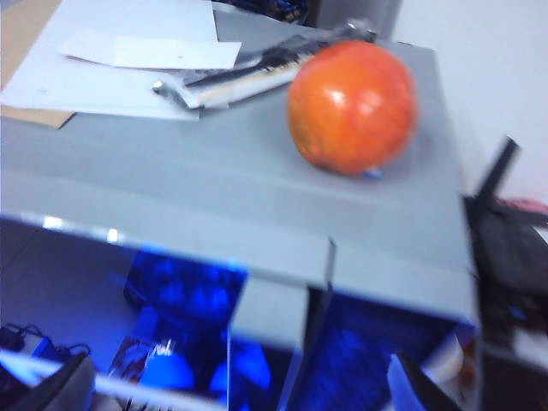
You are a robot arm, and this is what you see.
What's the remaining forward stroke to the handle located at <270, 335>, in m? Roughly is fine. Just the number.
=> 0.06
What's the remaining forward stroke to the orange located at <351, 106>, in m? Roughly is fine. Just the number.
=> 0.14
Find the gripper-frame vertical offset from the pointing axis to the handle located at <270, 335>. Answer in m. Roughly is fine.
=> down 0.07
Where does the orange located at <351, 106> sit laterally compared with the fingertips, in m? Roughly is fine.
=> right 0.04
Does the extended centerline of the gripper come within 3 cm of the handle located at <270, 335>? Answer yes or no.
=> no
